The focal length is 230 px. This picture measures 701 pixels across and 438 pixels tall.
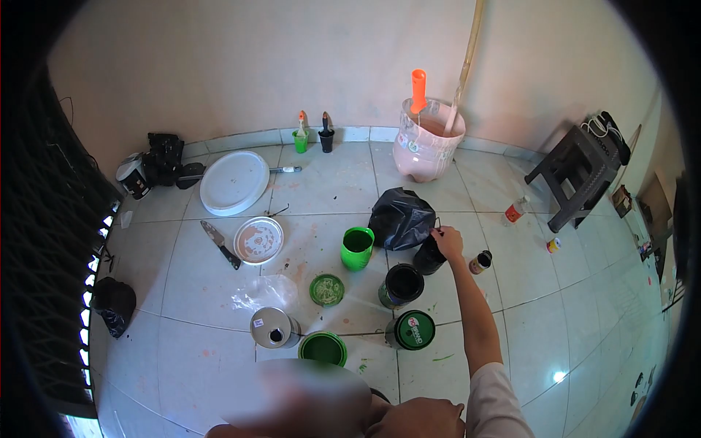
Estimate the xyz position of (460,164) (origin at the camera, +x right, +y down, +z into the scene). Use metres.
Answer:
(0.529, -0.296, 0.935)

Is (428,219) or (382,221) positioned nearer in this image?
(428,219)

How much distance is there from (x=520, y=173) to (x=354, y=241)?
1.05m

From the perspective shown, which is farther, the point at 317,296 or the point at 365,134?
the point at 365,134

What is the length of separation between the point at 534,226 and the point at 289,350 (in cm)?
110.2

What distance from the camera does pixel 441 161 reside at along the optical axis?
72.8 centimetres

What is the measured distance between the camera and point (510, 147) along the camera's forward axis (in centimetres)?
93.7

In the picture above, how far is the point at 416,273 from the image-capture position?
0.54 m

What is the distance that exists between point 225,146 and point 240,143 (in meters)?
0.08

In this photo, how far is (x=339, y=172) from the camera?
881 millimetres

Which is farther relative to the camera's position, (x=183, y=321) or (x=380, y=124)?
(x=380, y=124)

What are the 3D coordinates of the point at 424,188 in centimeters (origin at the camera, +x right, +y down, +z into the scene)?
(30.7, -15.2, 85.8)

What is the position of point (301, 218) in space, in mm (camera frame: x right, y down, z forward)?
(-159, -31, 759)

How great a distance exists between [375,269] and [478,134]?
79.7 cm

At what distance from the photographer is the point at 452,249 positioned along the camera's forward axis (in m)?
0.50

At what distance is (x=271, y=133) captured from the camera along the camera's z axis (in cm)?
90.7

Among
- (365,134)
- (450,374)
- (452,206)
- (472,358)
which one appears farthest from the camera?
(365,134)

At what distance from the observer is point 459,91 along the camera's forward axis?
580mm

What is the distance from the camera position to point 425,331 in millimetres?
465

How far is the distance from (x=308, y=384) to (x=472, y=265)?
0.61 metres

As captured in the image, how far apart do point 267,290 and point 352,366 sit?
1.041 ft

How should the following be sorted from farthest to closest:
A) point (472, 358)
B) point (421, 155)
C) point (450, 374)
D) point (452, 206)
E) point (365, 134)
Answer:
1. point (365, 134)
2. point (452, 206)
3. point (421, 155)
4. point (450, 374)
5. point (472, 358)

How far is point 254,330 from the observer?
0.45 m
